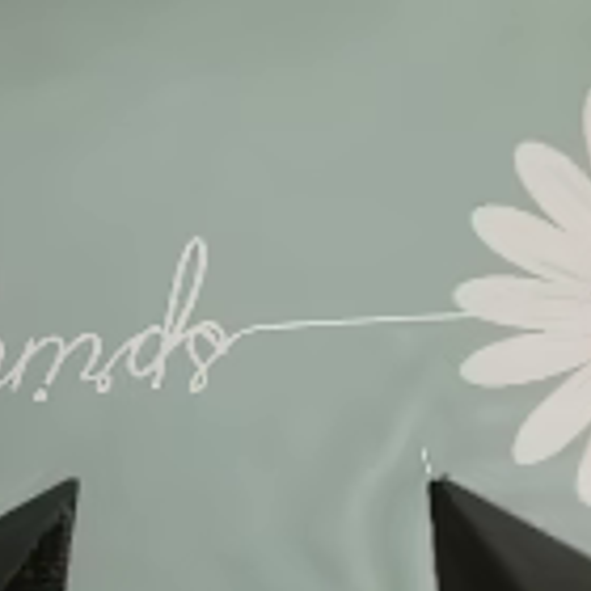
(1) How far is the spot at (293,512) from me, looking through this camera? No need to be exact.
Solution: The picture puts the spot at (293,512) at a depth of 29 centimetres.
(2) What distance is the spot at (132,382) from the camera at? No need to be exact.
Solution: The spot at (132,382) sits 28 centimetres from the camera.
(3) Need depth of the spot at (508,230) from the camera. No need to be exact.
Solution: The distance from the camera to the spot at (508,230) is 27 centimetres.
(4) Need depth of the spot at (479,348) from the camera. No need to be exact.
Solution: The distance from the camera to the spot at (479,348) comes out to 27 centimetres.
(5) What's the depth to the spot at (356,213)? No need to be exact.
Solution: Along the camera's viewing axis, the spot at (356,213) is 27 centimetres out.
